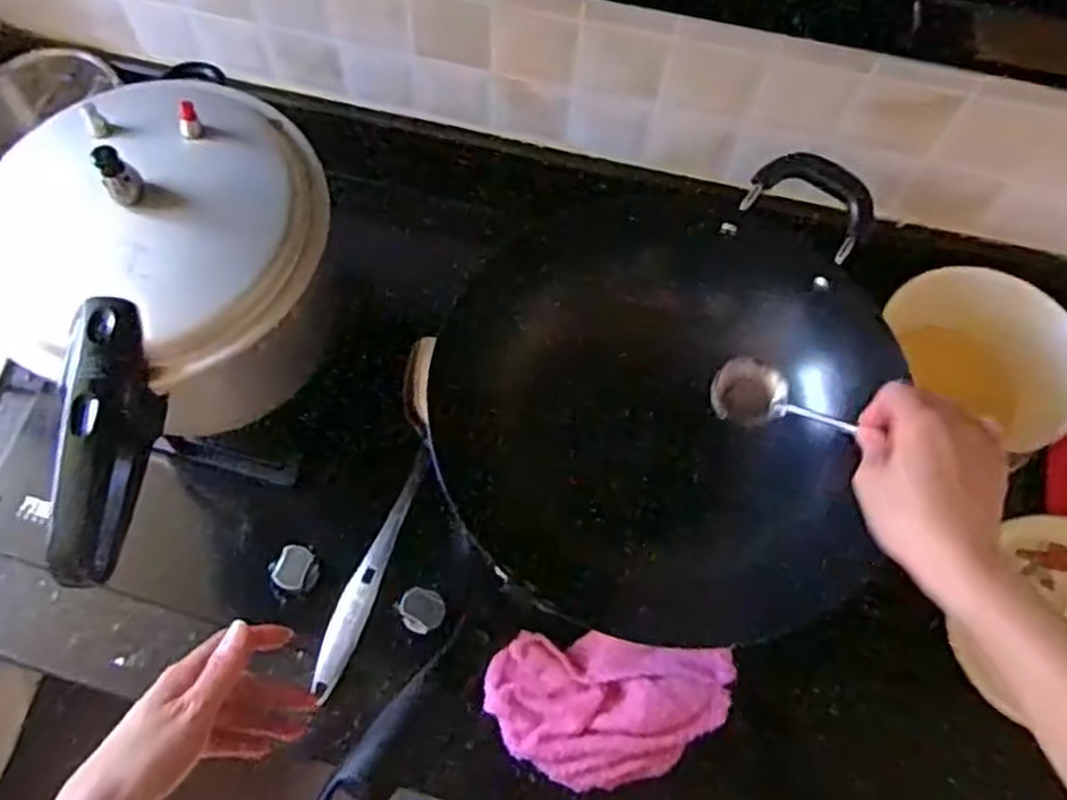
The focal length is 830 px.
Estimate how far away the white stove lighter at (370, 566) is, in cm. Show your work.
Edges: (425, 450), (314, 698)
Real size: about 24.4 cm
Size in pixels = sqrt((425 - 314)^2 + (698 - 450)^2) = 272 px
Depth = focal length * real size / size in pixels = 830 * 24.4 / 272 = 74.5 cm
